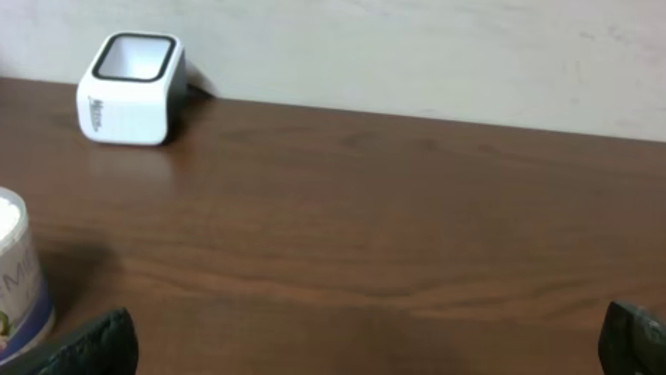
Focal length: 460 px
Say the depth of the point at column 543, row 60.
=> 56.8cm
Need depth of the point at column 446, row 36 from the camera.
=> 55.9cm
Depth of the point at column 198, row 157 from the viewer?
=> 48.4cm
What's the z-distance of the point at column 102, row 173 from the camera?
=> 44.5cm
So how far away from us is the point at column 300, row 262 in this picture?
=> 35.9cm
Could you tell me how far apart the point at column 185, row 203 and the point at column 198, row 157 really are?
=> 8.3cm
